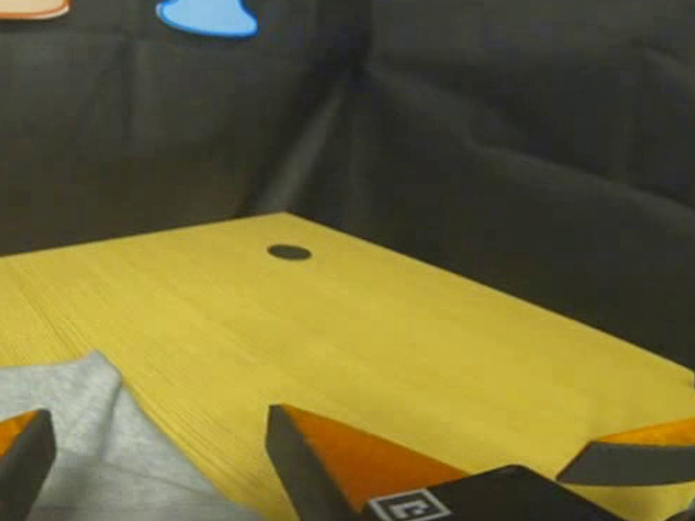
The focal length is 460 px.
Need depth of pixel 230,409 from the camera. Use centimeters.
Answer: roughly 29.3 cm
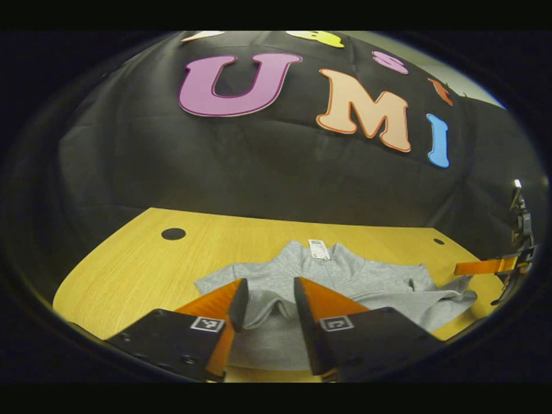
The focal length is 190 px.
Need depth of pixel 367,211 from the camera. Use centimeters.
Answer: roughly 57.7 cm
